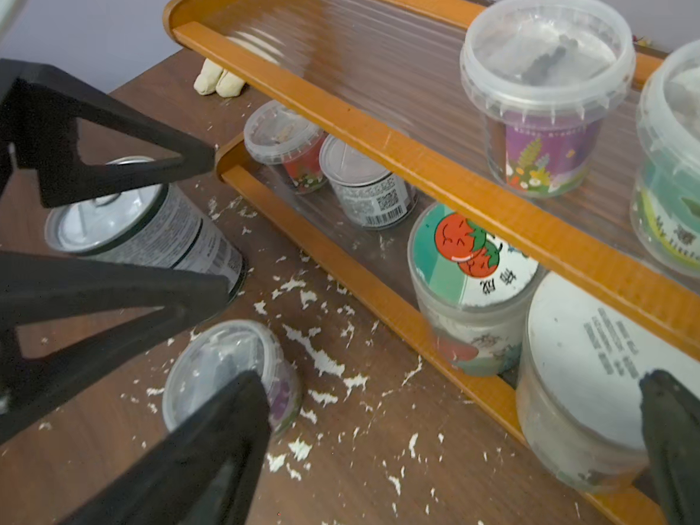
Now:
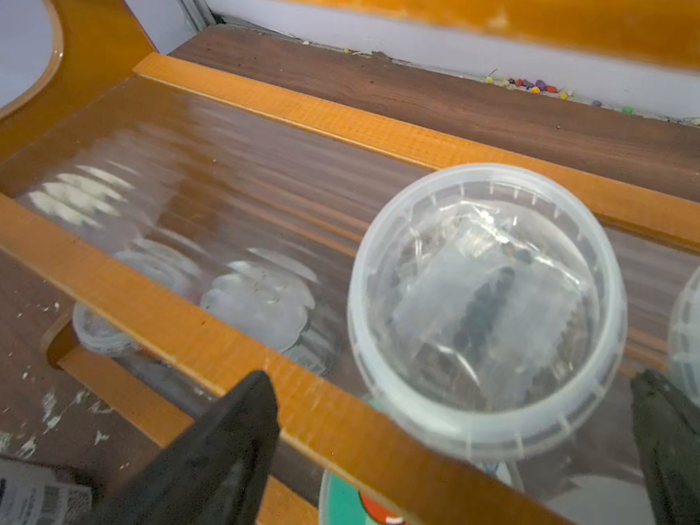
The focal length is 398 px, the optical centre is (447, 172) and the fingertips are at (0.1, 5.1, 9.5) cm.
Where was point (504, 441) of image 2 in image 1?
[545, 107]
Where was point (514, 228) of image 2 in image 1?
[568, 30]
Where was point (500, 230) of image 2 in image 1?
[559, 30]
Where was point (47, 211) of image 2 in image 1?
[244, 47]
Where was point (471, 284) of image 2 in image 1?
[538, 51]
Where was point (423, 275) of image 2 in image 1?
[508, 45]
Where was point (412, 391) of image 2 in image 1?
[496, 77]
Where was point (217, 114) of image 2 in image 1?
[351, 2]
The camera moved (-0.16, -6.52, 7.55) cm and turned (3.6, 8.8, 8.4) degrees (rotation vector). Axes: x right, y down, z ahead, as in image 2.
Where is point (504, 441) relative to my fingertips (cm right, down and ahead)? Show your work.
Match in image 1: (545, 107)
Lens distortion: small, but non-square pixels can throw off triangulation
Estimated depth: about 7.8 cm
Right of the camera: about 1.1 cm
Down from the camera: about 5.0 cm
Offset = (right, down, depth) - fingertips = (1.1, 5.0, 7.8) - (0.1, 5.1, 9.5) = (1.0, -0.1, -1.7) cm
Between the fingers? yes
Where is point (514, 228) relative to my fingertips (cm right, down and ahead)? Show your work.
Match in image 1: (568, 30)
Lens distortion: small, but non-square pixels can throw off triangulation
Estimated depth: about 10.8 cm
Right of the camera = (x - centre x) * depth / focal length = (514 - 447) * 10.8 / 398 = 1.8 cm
Down from the camera = (y - centre y) * depth / focal length = (228 - 172) * 10.8 / 398 = 1.5 cm
Offset = (right, down, depth) - fingertips = (1.8, 1.5, 10.8) - (0.1, 5.1, 9.5) = (1.7, -3.6, 1.3) cm
Between the fingers? no
